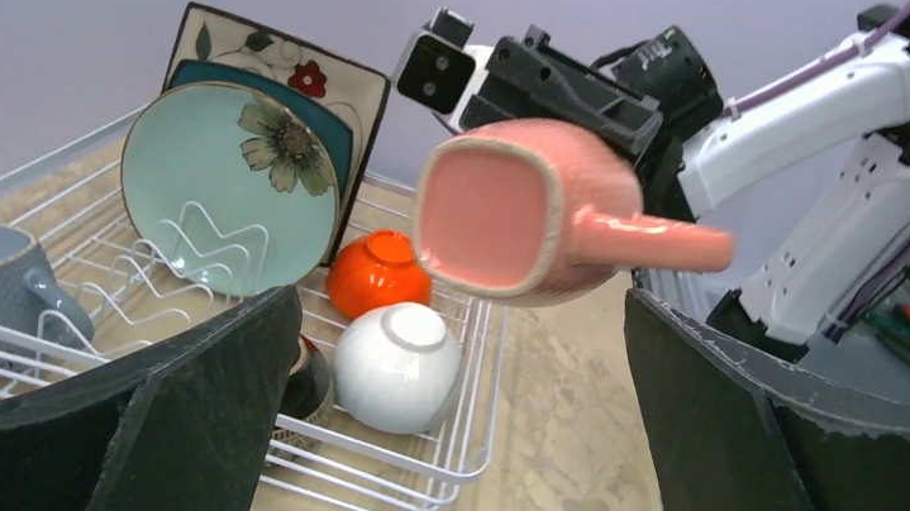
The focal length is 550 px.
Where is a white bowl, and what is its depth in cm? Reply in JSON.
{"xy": [395, 364], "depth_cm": 42.9}
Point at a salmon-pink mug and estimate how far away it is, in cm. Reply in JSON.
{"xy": [533, 225], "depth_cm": 16.3}
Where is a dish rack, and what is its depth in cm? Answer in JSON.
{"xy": [130, 282], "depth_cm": 50.2}
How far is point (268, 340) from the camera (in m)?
0.128
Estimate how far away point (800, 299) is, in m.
0.487
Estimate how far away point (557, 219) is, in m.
0.159
